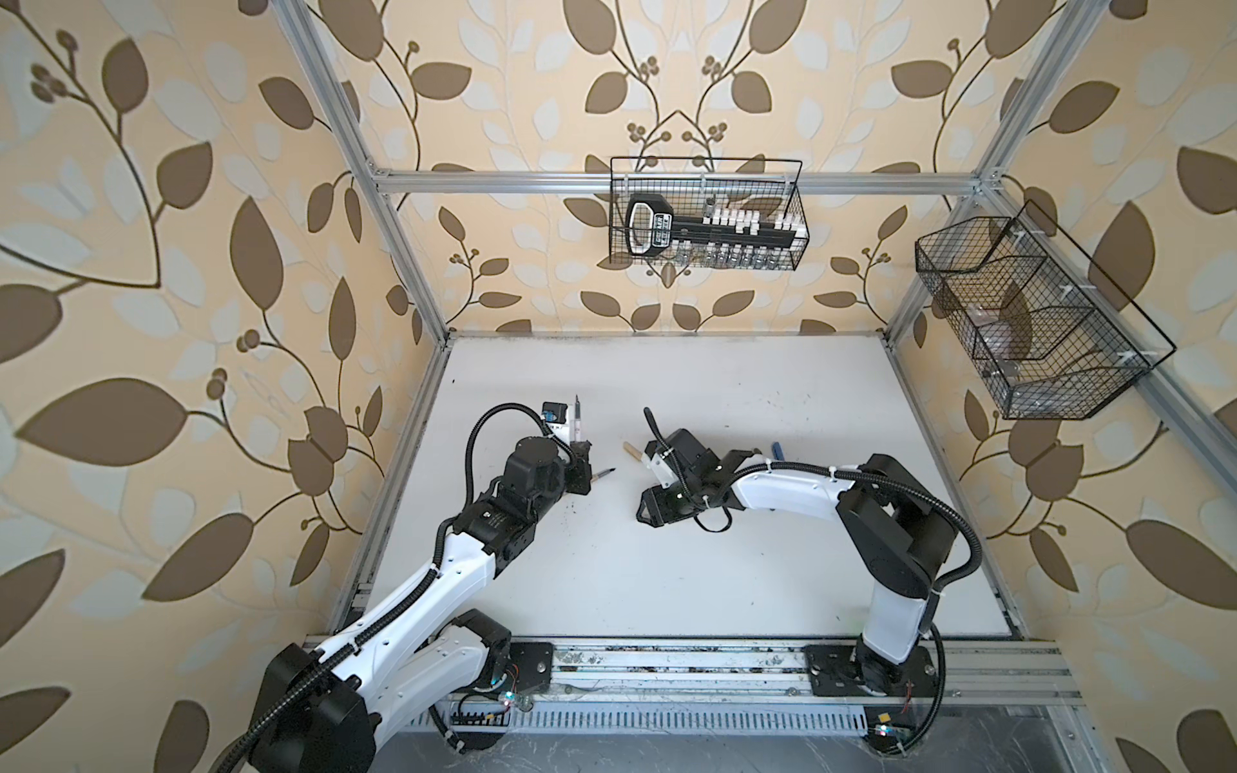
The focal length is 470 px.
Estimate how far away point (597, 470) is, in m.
0.983
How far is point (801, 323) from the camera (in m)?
1.237
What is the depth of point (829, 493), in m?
0.526
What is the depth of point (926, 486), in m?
0.515
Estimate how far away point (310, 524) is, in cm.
79.7
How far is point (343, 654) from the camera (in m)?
0.427
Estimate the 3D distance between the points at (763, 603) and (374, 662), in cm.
61.7
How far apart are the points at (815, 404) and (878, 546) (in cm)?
64.6
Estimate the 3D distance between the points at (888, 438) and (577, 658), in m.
0.760
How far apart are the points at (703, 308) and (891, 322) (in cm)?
48.7
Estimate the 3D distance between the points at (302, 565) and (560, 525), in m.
0.420
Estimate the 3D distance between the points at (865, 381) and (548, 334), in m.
0.793
